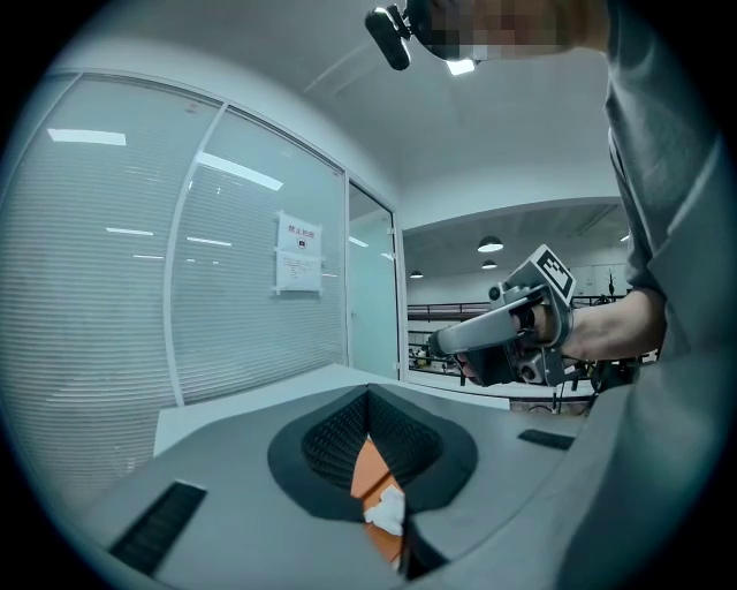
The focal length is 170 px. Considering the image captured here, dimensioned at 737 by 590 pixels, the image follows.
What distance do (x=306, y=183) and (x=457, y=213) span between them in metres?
1.700

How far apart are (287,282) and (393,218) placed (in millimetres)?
1702

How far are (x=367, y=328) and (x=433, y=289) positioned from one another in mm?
4647

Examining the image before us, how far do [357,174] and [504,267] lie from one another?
228.55 inches

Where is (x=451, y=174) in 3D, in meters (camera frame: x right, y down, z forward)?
(1.088, -1.546, 1.860)

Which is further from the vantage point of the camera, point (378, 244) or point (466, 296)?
point (466, 296)

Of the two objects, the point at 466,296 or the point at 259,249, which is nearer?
the point at 259,249

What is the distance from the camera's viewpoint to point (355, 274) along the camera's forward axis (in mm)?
1511

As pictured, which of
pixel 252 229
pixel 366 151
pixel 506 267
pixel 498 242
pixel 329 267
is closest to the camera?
pixel 252 229

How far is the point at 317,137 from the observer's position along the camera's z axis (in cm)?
113.0

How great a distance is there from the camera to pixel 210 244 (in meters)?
0.626

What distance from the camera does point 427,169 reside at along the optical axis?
2052mm

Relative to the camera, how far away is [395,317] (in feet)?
6.736

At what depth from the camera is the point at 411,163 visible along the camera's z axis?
86.15 inches

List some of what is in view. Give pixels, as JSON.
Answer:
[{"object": "box", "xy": [370, 470]}]

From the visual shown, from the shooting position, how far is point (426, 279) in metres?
5.789

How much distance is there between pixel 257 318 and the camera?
0.806 meters

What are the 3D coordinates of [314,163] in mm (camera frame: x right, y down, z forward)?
(-416, -1024, 1139)
